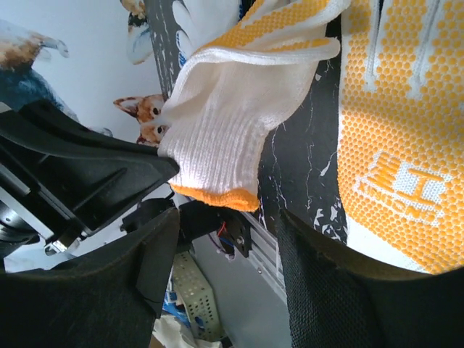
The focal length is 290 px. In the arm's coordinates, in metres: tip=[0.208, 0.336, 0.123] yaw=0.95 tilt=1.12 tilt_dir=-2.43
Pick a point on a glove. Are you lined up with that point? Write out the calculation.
Glove: at (245, 83)
Going straight down, the gripper lands at: (361, 167)
Gap right in the picture: about -0.061 m
Gap up in the picture: about 0.045 m
Picture right, in the arm's axes = (cos(yaw), sin(yaw)) = (cos(0.95), sin(0.95)) = (0.582, 0.813)
Picture up, in the arm's axes = (-sin(yaw), cos(yaw)) = (-0.813, 0.582)
Move = gap right * picture right + gap up * picture up = -0.061 * (0.582, 0.813) + 0.045 * (-0.813, 0.582) = (-0.072, -0.023) m
Goal = tip + move = (0.208, 0.336) + (-0.072, -0.023) = (0.136, 0.313) m
Length of the move = sqrt((-0.072)^2 + (-0.023)^2) = 0.076 m
Lined up (within 0.02 m)? 0.076 >= 0.02, so no
